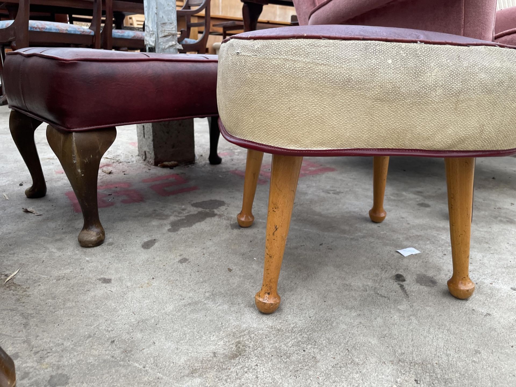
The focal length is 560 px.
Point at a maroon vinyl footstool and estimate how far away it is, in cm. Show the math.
Location: (99, 108)
Opposite edges: (11, 133), (215, 76)
Size in the image = sqrt((215 - 11)**2 + (133 - 76)**2) = 212 px
Actual size ~ 43.0 cm
Distance from the camera = focal length * actual size / size in the image = 560 * 43.0 / 212 = 113.6 cm
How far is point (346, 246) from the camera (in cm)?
118.9
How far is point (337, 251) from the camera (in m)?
1.16
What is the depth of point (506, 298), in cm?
100.4
